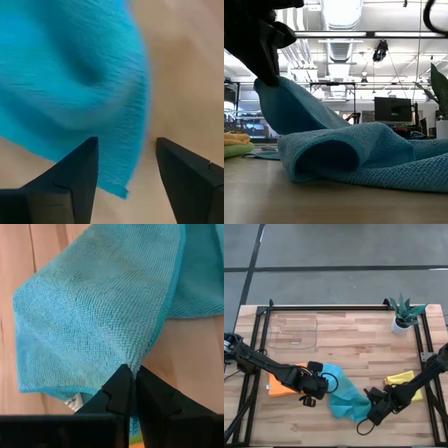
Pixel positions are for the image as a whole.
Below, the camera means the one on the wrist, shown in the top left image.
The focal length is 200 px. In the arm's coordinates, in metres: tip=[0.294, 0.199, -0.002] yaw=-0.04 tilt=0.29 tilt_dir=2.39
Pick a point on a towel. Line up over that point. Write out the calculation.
Towel: pixel (124, 168)
Where the gripper would land: (134, 144)
Offset right in the picture ≈ -0.005 m
Offset up in the picture ≈ -0.015 m
Picture right, in the arm's axes = (cos(yaw), sin(yaw)) = (cos(-0.04), sin(-0.04)) = (0.999, -0.040)
Picture up, in the arm's axes = (-sin(yaw), cos(yaw)) = (0.040, 0.999)
Move = offset right × picture right + offset up × picture up = -0.005 × (0.999, -0.040) + (-0.015) × (0.040, 0.999) = (-0.006, -0.015) m
Target = tip + move = (0.294, 0.199) + (-0.006, -0.015) = (0.288, 0.184) m
Length of the move = √((-0.006)² + (-0.015)²) = 0.016 m
Lined up before the move (within 0.02 m)? 0.016 < 0.02, so yes
